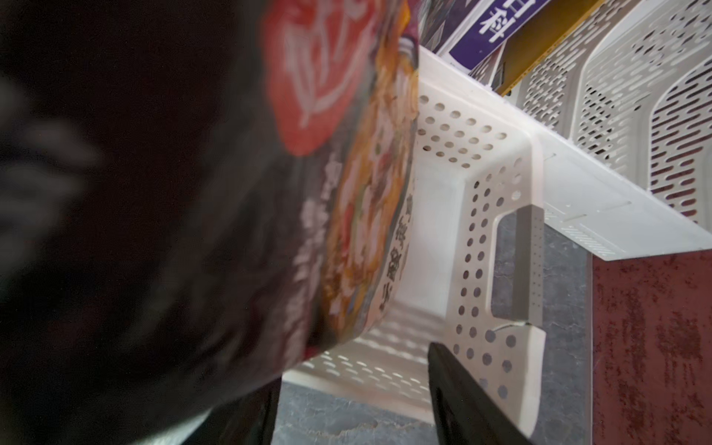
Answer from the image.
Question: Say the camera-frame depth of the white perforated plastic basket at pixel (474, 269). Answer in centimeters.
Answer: Around 22 cm.

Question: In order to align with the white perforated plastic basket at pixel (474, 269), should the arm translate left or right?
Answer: Right.

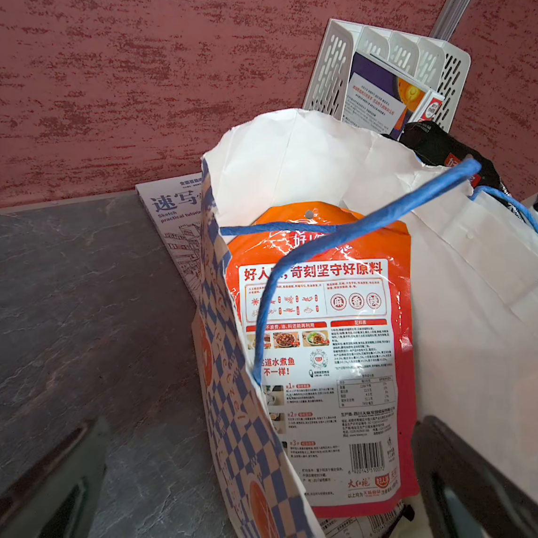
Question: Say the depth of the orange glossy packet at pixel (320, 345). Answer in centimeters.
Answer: Around 31 cm.

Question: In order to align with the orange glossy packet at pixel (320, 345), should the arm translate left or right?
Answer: Right.

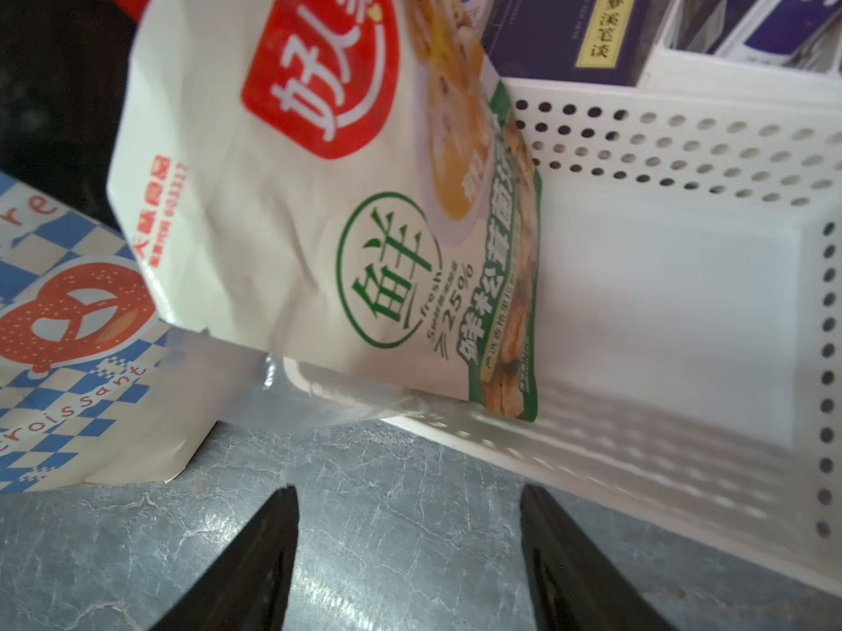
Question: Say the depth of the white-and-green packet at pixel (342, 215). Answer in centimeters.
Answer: Around 10 cm.

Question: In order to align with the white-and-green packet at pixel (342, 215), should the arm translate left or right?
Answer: Left.

